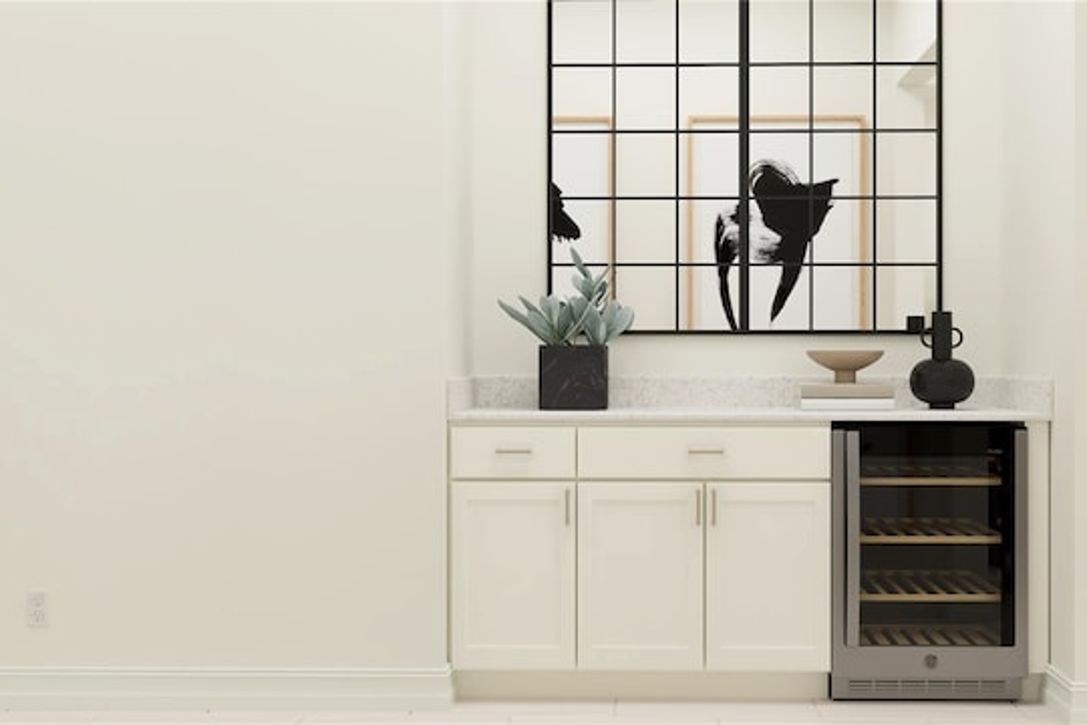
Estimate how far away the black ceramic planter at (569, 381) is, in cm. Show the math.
Edges: (538, 377), (609, 377)
Physical size ≈ 22.3 cm
Size in pixels = 609 − 538 = 71 px
Focal length ≈ 1090 px
Depth = focal length × physical size / size in pixels = 1090 × 22.3 / 71 = 342.4 cm
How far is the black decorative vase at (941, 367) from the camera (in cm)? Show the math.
Edges: (940, 309), (942, 409)
Physical size ≈ 31.6 cm
Size in pixels = √((942 − 940)² + (409 − 309)²) = 100 px
Depth = focal length × physical size / size in pixels = 1090 × 31.6 / 100 = 344.4 cm
